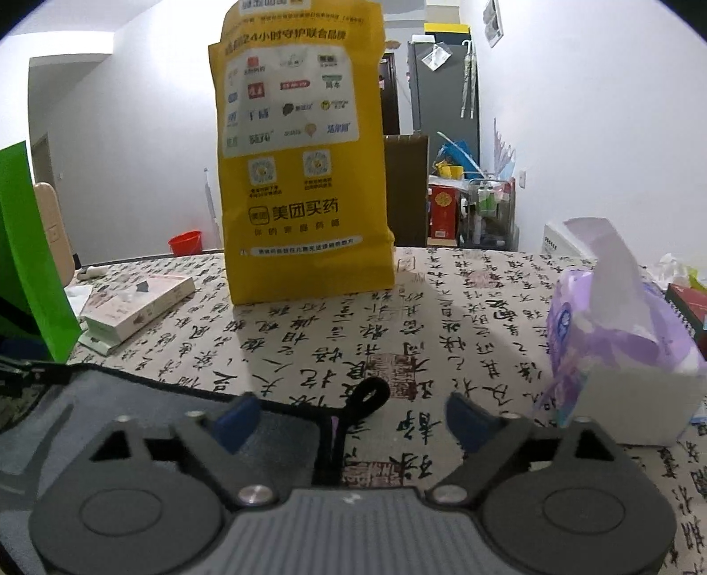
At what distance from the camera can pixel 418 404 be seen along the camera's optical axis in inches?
8.11

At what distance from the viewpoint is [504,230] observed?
175.1 centimetres

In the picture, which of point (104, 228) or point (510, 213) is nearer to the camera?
point (510, 213)

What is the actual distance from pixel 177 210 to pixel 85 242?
5.103 ft

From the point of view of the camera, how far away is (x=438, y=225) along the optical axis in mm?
1752

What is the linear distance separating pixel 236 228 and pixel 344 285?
0.127 metres

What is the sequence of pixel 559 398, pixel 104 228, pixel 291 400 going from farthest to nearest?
1. pixel 104 228
2. pixel 291 400
3. pixel 559 398

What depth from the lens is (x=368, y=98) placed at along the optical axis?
0.265 m

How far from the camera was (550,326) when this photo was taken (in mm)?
236

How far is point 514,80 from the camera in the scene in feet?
4.463

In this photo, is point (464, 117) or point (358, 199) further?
point (464, 117)

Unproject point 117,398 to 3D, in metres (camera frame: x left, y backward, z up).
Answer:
(0.191, -0.204, -0.084)

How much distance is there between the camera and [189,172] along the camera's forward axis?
2.508 meters

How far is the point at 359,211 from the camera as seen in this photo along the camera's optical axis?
0.307m

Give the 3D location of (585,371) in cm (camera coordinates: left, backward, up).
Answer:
(-12.4, -14.0, -4.2)

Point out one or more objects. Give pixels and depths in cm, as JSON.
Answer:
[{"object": "purple tissue pack", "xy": [620, 336], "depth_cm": 13.6}]

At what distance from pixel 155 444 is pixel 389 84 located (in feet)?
14.685

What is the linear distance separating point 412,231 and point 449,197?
81.5 centimetres
